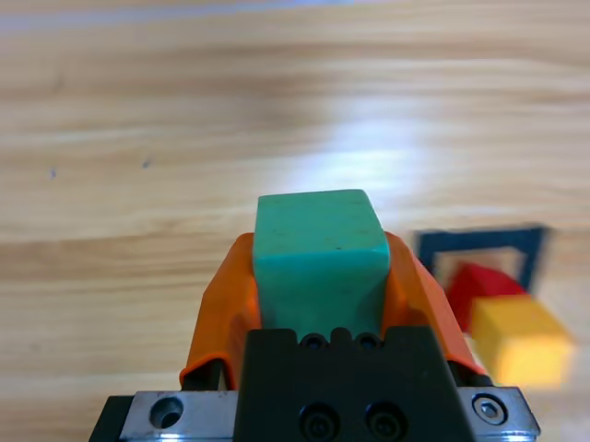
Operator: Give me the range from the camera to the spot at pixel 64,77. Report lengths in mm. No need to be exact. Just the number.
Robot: 228
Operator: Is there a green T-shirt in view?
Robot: No
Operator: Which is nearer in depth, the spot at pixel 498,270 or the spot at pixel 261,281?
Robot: spot at pixel 261,281
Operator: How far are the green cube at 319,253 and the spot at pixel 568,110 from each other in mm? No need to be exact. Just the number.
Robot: 234
